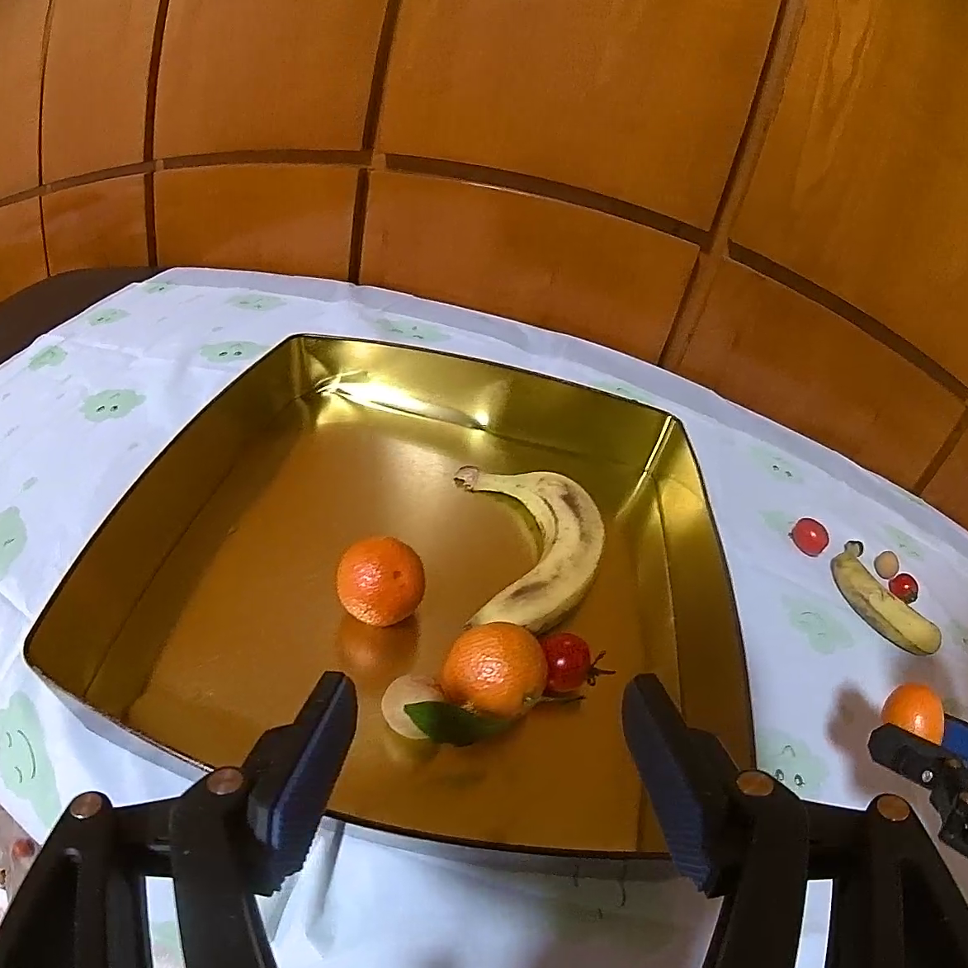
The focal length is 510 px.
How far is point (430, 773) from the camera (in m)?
0.188
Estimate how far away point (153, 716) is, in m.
0.172
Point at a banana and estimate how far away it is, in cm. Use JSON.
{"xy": [865, 594], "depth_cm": 30.0}
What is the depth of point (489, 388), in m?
0.328
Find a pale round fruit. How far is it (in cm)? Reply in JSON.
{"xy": [411, 687], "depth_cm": 18.6}
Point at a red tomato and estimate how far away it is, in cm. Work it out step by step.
Location: (572, 668)
Opposite edges: (574, 635), (579, 688)
Apparent size = √((579 - 574)² + (688 - 635)²) = 53 px
Actual size ≈ 2.3 cm
Distance from the camera = focal length × actual size / apparent size = 510 × 2.3 / 53 = 22.1 cm
